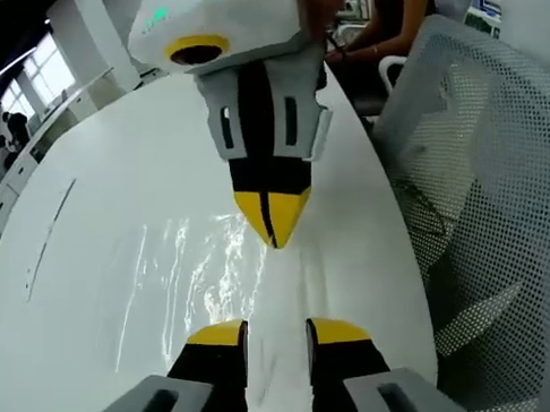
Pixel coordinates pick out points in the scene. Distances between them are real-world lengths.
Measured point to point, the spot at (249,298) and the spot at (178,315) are 6.9 centimeters apart.
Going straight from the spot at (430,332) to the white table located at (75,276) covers 40.9 centimeters.
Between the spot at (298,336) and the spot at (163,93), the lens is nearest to the spot at (298,336).
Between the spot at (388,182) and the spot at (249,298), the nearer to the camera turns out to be the spot at (249,298).
